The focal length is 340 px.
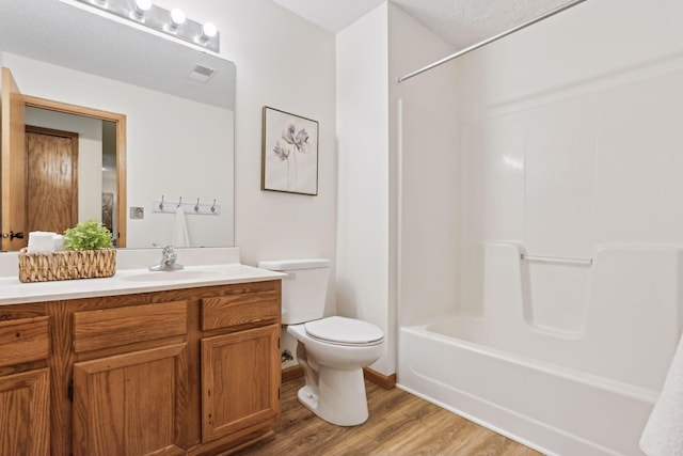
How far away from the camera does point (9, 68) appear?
1.42m

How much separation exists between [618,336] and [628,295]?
237mm

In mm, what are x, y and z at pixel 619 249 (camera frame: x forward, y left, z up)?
(1868, -1533, -118)

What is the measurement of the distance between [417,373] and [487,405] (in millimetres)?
441

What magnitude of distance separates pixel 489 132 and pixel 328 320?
1.80 meters

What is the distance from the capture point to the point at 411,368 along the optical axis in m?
2.12

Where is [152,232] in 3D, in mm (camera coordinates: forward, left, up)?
(1731, 968, -22)

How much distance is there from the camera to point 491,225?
249 cm

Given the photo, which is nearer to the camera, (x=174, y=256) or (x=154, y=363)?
(x=154, y=363)

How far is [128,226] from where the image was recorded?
5.50ft

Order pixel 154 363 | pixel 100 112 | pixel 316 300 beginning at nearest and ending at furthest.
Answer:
pixel 154 363, pixel 100 112, pixel 316 300

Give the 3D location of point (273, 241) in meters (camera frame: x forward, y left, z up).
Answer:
(2.17, 0.43, -0.09)

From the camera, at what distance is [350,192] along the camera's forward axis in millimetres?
2418

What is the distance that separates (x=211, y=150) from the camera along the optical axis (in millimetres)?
1927

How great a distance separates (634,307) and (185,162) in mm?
2542

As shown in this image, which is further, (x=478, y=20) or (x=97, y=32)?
(x=478, y=20)

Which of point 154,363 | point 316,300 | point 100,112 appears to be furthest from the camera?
point 316,300

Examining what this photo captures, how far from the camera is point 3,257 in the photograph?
4.57 feet

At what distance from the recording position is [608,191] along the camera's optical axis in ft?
6.38

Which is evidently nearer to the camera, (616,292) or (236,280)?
(236,280)

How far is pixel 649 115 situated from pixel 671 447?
1.71 metres

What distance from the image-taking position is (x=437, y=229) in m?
2.45

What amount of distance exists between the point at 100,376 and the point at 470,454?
154 centimetres
